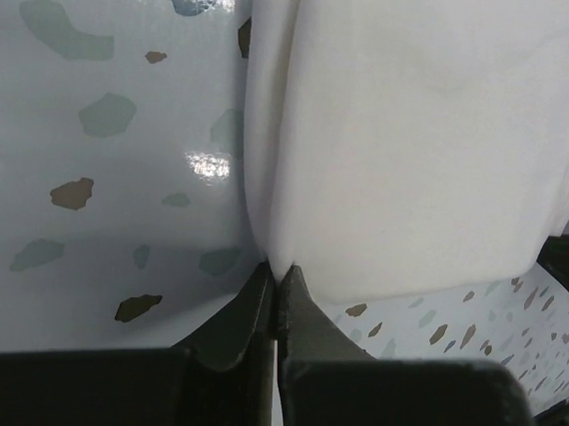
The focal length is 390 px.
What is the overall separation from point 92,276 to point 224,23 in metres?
0.084

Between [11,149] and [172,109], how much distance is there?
4.0cm

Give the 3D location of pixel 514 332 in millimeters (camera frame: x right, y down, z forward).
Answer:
(188, 98, 309)

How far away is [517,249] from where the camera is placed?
224 mm

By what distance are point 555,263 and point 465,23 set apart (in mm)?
177

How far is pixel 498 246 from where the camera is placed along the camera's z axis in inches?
8.40

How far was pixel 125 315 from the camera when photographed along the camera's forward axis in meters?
0.131

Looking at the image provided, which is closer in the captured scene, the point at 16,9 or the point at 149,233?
the point at 16,9

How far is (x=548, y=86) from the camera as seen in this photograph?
176 millimetres

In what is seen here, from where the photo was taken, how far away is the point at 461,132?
0.164 metres

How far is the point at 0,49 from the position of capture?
0.088 m

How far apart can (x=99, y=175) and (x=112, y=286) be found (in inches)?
1.47

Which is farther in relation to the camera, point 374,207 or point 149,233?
point 374,207

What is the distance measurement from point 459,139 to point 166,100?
0.123 metres

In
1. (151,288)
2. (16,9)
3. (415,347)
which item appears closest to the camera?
(16,9)

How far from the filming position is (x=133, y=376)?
0.106 feet

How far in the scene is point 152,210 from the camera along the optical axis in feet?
0.395

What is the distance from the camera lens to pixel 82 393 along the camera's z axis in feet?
0.104

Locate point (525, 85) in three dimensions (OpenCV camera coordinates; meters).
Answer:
(0.109, -0.058, 0.169)

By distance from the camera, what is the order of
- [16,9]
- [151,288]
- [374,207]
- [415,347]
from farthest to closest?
[415,347] > [374,207] > [151,288] > [16,9]

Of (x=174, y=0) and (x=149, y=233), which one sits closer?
(x=174, y=0)

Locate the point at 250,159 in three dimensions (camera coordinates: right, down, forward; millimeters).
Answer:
(-11, -17, 125)
